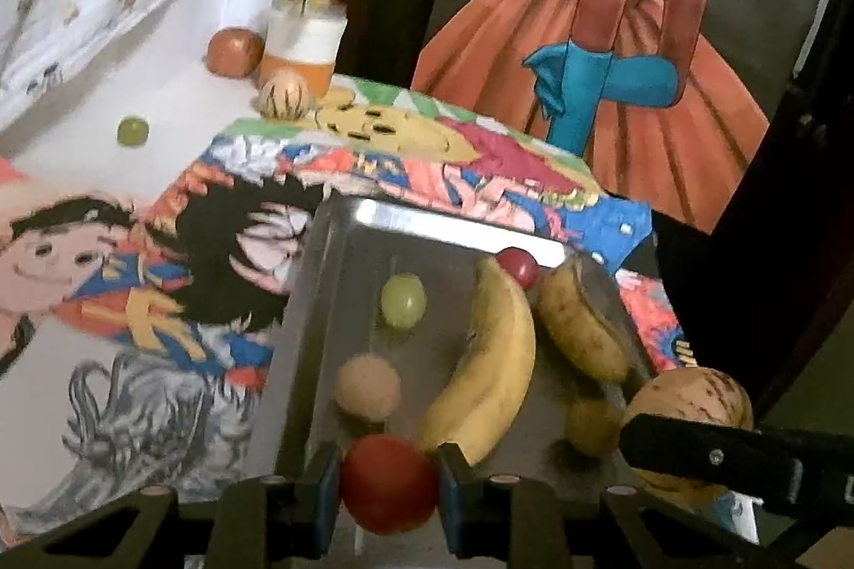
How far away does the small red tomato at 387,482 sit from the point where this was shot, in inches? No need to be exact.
around 5 in
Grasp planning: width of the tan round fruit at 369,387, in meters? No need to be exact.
around 0.03 m
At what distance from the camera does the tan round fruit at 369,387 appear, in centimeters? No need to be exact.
around 21 cm
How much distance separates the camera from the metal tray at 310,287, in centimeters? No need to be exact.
around 27 cm
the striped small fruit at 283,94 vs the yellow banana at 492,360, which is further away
the striped small fruit
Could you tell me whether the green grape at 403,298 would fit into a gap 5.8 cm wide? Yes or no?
yes
